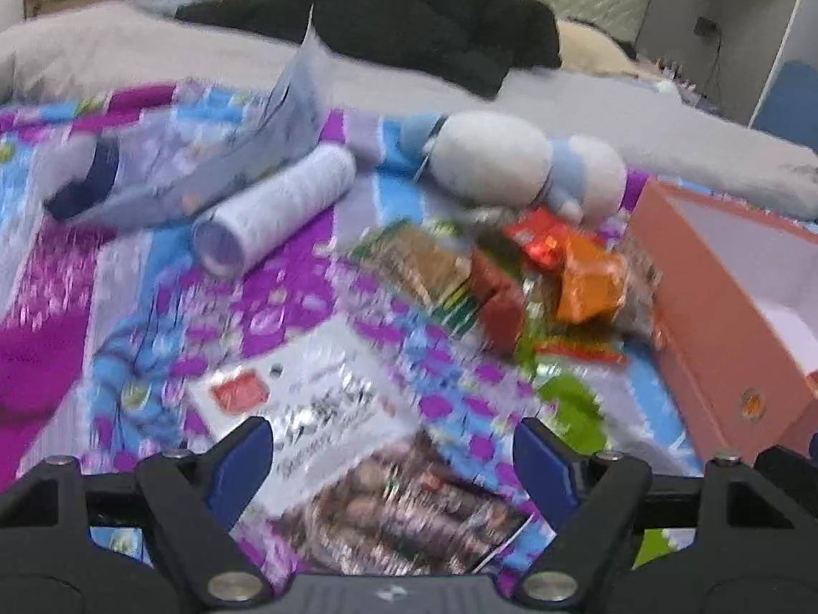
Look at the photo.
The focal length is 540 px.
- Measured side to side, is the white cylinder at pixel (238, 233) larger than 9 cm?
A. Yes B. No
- B
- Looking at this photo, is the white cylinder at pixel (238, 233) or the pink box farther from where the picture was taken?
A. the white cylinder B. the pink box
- B
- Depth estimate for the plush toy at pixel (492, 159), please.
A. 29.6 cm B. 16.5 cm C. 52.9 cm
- C
